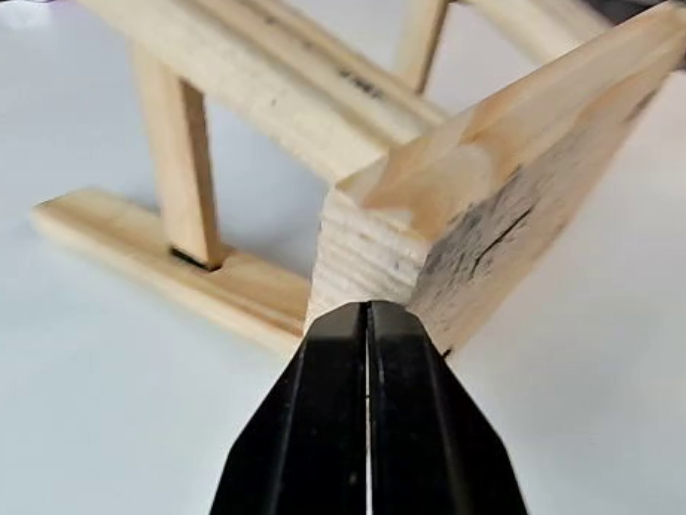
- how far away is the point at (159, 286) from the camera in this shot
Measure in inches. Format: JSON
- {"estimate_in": 9.1}
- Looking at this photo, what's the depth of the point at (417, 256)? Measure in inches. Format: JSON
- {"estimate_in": 3.7}
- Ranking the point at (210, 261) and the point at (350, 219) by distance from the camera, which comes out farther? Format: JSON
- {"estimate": "point at (210, 261)"}
